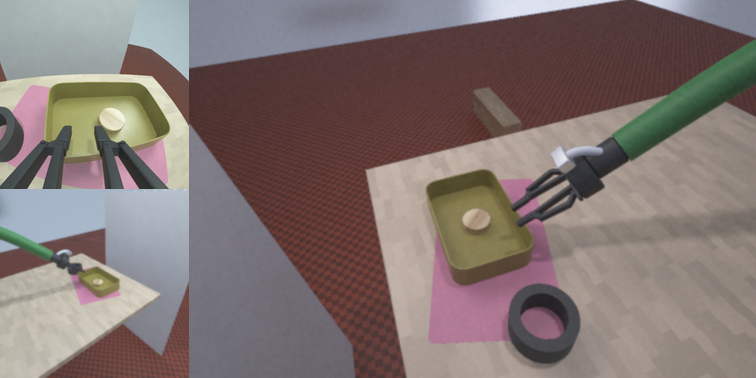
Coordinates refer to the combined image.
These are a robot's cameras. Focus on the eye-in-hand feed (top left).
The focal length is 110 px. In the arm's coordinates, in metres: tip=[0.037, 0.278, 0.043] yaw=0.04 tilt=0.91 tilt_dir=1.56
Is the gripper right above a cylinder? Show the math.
Cylinder: pixel (111, 121)
Where the gripper would land if it went straight down: (80, 150)
Error right in the image ≈ 0.064 m
Error up in the image ≈ 0.056 m
Image right, in the arm's axes = (cos(yaw), sin(yaw)) = (cos(0.04), sin(0.04)) = (0.999, 0.040)
Image up, in the arm's axes = (-sin(yaw), cos(yaw)) = (-0.040, 0.999)
Move = error right × image right + error up × image up = 0.064 × (0.999, 0.040) + 0.056 × (-0.040, 0.999) = (0.062, 0.059) m
Goal = tip + move = (0.037, 0.278) + (0.062, 0.059) = (0.099, 0.337) m
Length of the move = √(0.062² + 0.059²) = 0.086 m
Lined up (within 0.02 m)? 0.086 ≥ 0.02, so no
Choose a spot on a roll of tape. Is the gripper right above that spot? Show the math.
Roll of tape: pixel (8, 140)
Where the gripper would land if it went straight down: (80, 150)
Error right in the image ≈ -0.127 m
Error up in the image ≈ -0.013 m, after correcting for the viewing angle (in raw pixels, the point is above the landing spot)
Image right, in the arm's axes = (cos(yaw), sin(yaw)) = (cos(0.04), sin(0.04)) = (0.999, 0.040)
Image up, in the arm's axes = (-sin(yaw), cos(yaw)) = (-0.040, 0.999)
Move = error right × image right + error up × image up = -0.127 × (0.999, 0.040) + (-0.013) × (-0.040, 0.999) = (-0.126, -0.018) m
Goal = tip + move = (0.037, 0.278) + (-0.126, -0.018) = (-0.089, 0.260) m
Length of the move = √((-0.126)² + (-0.018)²) = 0.127 m
Lined up (within 0.02 m)? 0.127 ≥ 0.02, so no
